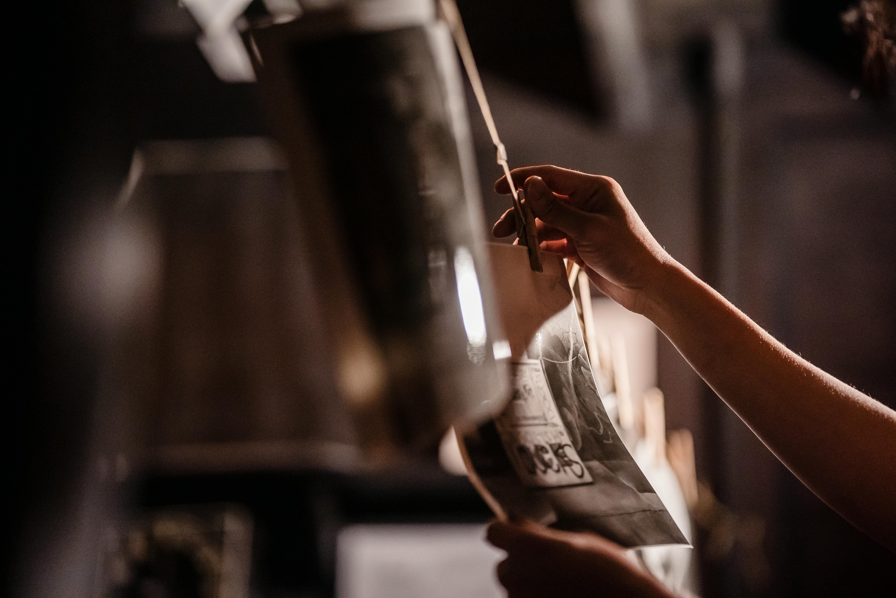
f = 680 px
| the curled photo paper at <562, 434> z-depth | 48.4 cm |
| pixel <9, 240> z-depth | 55.8 cm |
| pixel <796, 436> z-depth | 53.7 cm |
